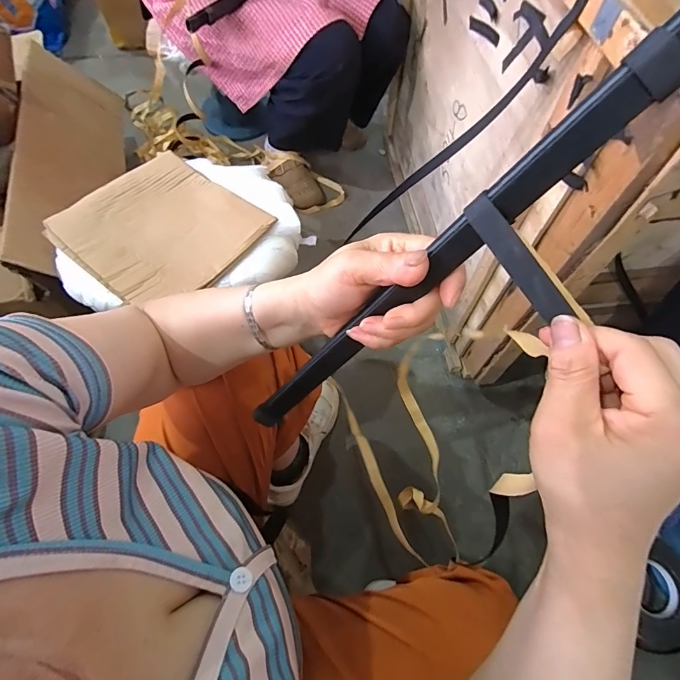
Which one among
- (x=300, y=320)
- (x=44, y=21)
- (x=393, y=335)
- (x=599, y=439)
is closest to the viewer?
(x=599, y=439)

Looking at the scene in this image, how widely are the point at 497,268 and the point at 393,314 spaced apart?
1.440 feet

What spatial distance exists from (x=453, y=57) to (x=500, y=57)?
194mm

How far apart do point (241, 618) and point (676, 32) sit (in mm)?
363

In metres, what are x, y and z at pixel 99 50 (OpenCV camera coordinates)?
(-0.876, -1.055, 1.428)

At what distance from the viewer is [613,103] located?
0.17 m

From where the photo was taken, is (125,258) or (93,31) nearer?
(125,258)

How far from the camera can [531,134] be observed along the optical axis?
0.48 m

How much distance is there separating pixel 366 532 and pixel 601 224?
0.60 m

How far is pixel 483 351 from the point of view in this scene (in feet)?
2.42

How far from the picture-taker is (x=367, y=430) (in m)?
0.79

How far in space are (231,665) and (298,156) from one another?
1.08m

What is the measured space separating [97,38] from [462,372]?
1798mm

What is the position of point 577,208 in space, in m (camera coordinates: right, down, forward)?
(0.267, -0.148, 0.440)

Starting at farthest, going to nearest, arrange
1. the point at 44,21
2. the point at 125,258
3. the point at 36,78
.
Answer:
1. the point at 44,21
2. the point at 36,78
3. the point at 125,258

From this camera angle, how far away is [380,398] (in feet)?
2.71

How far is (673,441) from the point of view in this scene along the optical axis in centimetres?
15.8

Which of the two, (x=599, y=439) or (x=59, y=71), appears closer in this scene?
(x=599, y=439)

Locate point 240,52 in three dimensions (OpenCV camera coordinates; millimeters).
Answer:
(-195, -565, 770)

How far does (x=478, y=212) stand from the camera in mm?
209

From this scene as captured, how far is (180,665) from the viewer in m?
0.22

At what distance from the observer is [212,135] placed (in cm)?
118.1

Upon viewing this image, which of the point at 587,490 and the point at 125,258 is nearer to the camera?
the point at 587,490
